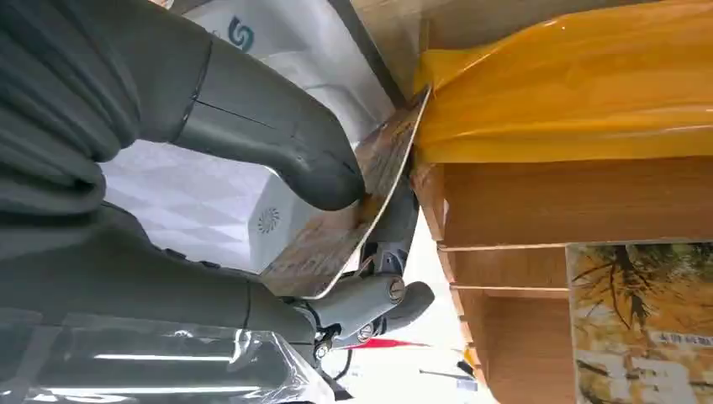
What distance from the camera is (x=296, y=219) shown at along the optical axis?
1.155 metres
